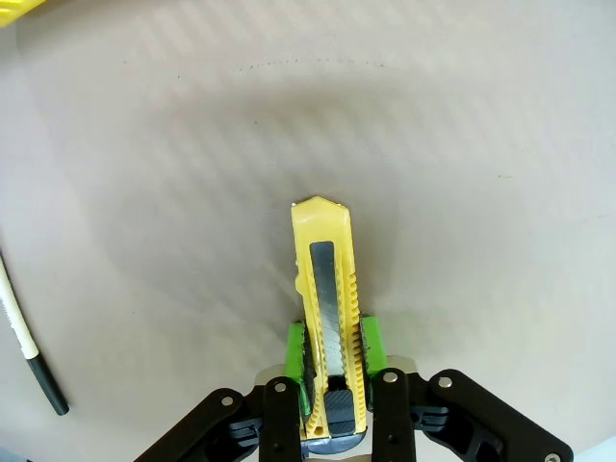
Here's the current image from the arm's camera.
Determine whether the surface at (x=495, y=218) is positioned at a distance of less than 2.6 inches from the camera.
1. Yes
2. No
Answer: 2
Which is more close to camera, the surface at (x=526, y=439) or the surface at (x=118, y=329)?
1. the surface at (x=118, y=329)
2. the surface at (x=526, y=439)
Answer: 2
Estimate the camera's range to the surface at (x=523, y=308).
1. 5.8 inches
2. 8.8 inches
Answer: 1
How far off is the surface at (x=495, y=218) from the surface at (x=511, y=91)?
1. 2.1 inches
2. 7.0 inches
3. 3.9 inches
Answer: 1
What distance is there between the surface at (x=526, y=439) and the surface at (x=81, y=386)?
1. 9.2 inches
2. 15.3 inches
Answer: 1
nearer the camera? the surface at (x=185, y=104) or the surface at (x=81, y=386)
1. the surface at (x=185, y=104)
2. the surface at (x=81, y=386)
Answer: 1
